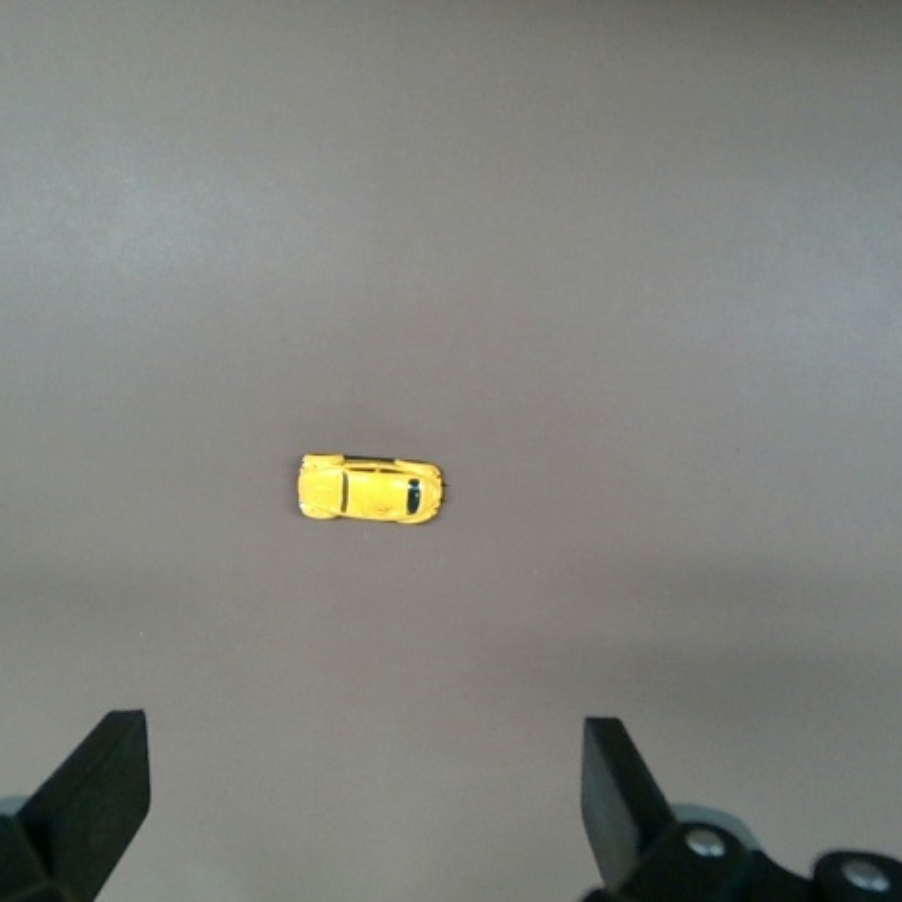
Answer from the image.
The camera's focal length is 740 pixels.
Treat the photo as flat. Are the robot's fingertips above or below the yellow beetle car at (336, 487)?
below
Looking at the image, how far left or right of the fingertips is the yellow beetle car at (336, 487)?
2 in to the left
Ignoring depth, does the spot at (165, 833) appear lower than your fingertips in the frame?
yes
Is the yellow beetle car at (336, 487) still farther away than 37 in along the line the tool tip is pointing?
no
